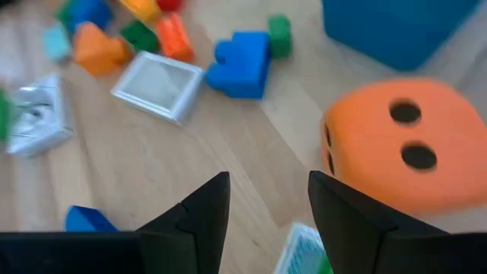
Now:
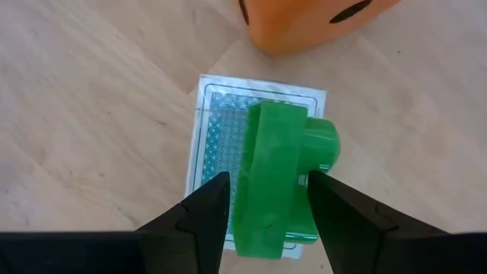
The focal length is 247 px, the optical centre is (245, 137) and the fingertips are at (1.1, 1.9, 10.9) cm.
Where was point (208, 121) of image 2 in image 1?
[292, 256]
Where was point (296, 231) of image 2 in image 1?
out of view
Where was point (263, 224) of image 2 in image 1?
out of view
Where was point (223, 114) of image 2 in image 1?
[304, 254]
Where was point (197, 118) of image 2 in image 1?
[285, 251]
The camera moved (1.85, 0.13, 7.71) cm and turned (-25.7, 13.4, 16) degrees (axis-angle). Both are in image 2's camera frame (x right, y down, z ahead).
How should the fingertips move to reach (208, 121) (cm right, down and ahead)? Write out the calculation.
In image 1: (292, 256)
Lens distortion: small
Corrected for the turn = (292, 256) rotated by (25.7, -13.4, -16) degrees = (245, 129)
Shift in x = 245 - 208 = 37 px
Pixels from centre = 245 - 245 = 0 px
Depth = (focal length * move right - pixels from centre * move ahead) / shift = (247 * 1.85 - 0 * 7.71) / 37 = (456.95 - 0) / 37 = 456.95 / 37 = 12.3 cm
Right of the camera = (x - centre x) * depth / focal length = (208 - 245) * 12.3 / 247 = -1.8 cm
Down from the camera = (y - centre y) * depth / focal length = (121 - 137) * 12.3 / 247 = -0.8 cm
From the fingertips = (right, down, depth) - fingertips = (-1.8, -0.8, 12.3) - (1.1, 1.9, 10.9) = (-2.9, -2.7, 1.4) cm
If I closed now, would that point be between the fingertips? no
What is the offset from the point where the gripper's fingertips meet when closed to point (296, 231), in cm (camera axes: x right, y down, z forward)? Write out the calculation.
In image 1: out of view, so can't triangulate
Depth by eye ≈ 10.8 cm
Right of the camera = (x - centre x) * depth / focal length = (296 - 245) * 10.8 / 247 = 2.2 cm
Down from the camera = (y - centre y) * depth / focal length = (231 - 137) * 10.8 / 247 = 4.1 cm
From the fingertips = (right, down, depth) - fingertips = (2.2, 4.1, 10.8) - (1.1, 1.9, 10.9) = (1.1, 2.2, -0.1) cm
If I closed now, would that point be between the fingertips? no
